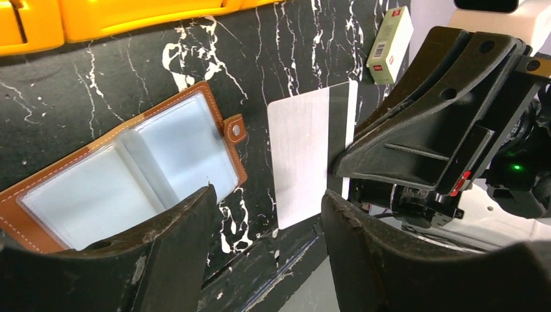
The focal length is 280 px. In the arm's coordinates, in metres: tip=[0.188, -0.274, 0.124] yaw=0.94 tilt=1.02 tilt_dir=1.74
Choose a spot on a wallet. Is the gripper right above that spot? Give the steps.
Wallet: pixel (130, 175)
Spot straight below the gripper: (170, 163)
Offset right in the image ≈ -0.028 m
Offset up in the image ≈ -0.003 m
Image right, in the arm's axes = (cos(yaw), sin(yaw)) = (cos(0.94), sin(0.94)) = (0.590, 0.808)
Image up, in the arm's axes = (-sin(yaw), cos(yaw)) = (-0.808, 0.590)
Move = offset right × image right + offset up × image up = -0.028 × (0.590, 0.808) + (-0.003) × (-0.808, 0.590) = (-0.014, -0.024) m
Goal = tip + move = (0.188, -0.274) + (-0.014, -0.024) = (0.174, -0.298) m
Length of the move = √((-0.014)² + (-0.024)²) = 0.028 m
Lined up (within 0.02 m)? 0.028 ≥ 0.02, so no
